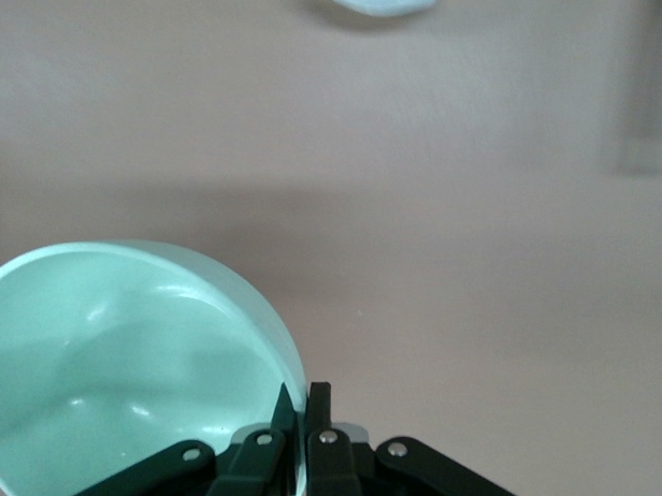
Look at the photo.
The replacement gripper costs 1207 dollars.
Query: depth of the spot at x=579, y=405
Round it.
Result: 46 cm
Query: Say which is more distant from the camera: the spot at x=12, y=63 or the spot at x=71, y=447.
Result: the spot at x=12, y=63
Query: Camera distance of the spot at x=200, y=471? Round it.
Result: 10 cm
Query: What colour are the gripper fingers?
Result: black
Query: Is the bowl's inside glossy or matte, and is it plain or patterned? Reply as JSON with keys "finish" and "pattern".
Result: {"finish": "glossy", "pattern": "plain"}
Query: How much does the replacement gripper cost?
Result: 1207 dollars
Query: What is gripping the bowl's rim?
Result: the gripper's jaws
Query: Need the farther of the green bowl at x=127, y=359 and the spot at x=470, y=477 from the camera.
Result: the green bowl at x=127, y=359
